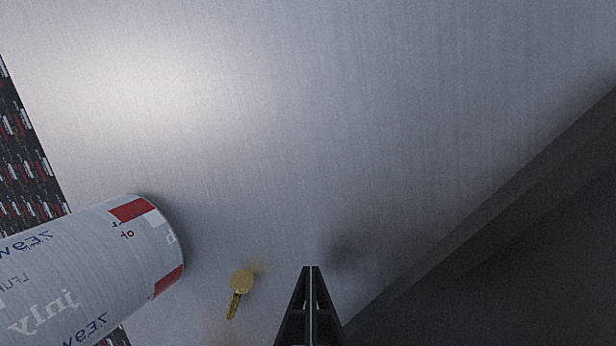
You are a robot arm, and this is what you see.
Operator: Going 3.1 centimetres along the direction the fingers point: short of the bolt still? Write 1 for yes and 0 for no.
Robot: 0
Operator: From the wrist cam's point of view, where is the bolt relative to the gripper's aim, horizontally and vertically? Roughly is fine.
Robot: 3 centimetres to the left; 2 centimetres down
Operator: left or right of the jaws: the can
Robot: left
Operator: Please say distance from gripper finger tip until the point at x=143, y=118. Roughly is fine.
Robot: 12 centimetres
